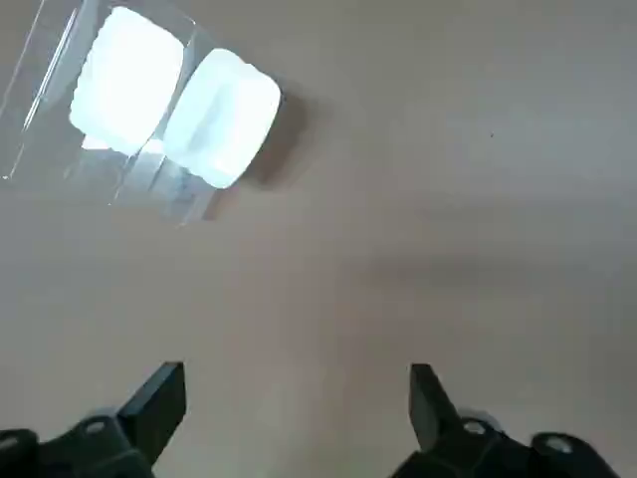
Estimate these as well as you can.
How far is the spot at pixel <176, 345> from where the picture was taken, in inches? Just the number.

25.8

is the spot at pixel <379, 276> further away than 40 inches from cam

no

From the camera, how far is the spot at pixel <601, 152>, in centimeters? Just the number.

57.6

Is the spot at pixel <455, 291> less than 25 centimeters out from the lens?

no

